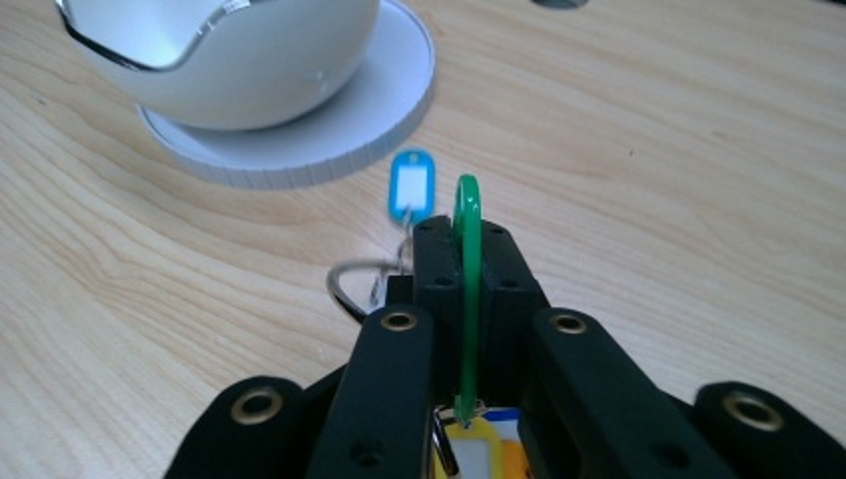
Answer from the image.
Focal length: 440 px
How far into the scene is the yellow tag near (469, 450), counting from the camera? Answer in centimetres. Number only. 16
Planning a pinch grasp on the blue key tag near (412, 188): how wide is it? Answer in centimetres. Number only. 2
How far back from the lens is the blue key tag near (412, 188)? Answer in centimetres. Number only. 20
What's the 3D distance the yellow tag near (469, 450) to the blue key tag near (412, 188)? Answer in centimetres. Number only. 11
